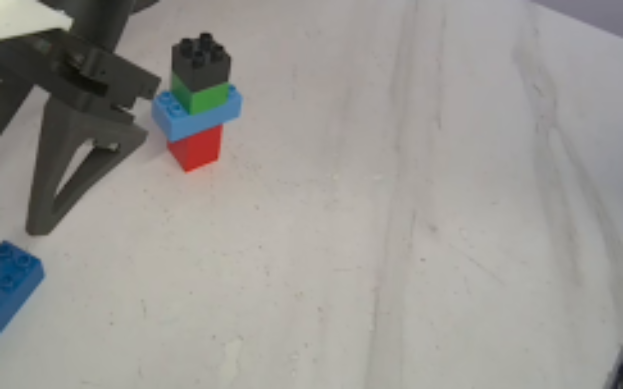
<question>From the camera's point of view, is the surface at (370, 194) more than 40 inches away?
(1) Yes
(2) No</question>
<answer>2</answer>
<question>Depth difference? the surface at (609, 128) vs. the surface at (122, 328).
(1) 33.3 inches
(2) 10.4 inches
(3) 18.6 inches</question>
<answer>2</answer>
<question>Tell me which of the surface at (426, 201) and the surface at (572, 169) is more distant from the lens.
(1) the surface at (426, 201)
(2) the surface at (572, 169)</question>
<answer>2</answer>
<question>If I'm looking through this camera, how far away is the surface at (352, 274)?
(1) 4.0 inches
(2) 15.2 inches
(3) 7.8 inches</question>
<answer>2</answer>
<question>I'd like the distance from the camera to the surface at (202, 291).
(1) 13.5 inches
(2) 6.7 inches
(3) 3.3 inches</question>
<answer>1</answer>
